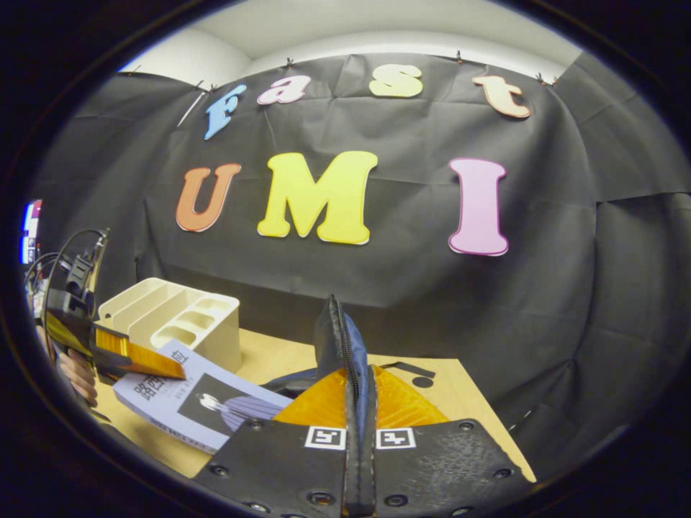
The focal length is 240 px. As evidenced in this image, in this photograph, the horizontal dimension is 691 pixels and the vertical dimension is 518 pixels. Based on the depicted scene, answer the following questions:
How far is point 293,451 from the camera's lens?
0.157 ft

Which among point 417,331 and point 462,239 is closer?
point 462,239

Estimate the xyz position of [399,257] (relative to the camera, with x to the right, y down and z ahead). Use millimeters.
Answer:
(139, -8, 596)

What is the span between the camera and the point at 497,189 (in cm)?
50.1

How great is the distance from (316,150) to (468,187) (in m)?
0.468

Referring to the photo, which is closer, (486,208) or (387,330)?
(486,208)

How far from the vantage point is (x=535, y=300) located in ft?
1.584

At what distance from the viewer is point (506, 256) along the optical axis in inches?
20.04

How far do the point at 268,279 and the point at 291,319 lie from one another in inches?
6.05

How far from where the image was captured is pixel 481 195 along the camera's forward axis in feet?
1.683

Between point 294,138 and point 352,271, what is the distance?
21.82 inches

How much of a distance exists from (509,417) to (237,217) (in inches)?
49.27

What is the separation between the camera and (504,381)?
510 millimetres

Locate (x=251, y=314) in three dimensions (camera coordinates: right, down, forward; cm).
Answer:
(-31.4, 19.9, 72.2)

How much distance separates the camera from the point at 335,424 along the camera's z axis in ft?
0.226

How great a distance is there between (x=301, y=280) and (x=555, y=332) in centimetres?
78.0

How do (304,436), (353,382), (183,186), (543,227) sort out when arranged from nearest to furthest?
(304,436) < (353,382) < (543,227) < (183,186)

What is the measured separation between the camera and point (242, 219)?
73.9cm

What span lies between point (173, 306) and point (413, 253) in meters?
0.615

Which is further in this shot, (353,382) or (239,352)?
(239,352)

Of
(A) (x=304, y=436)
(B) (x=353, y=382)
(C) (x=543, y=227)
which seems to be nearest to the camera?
(A) (x=304, y=436)

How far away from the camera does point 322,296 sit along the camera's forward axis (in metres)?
0.648

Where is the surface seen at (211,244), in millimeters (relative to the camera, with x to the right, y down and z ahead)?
(-484, -72, 763)
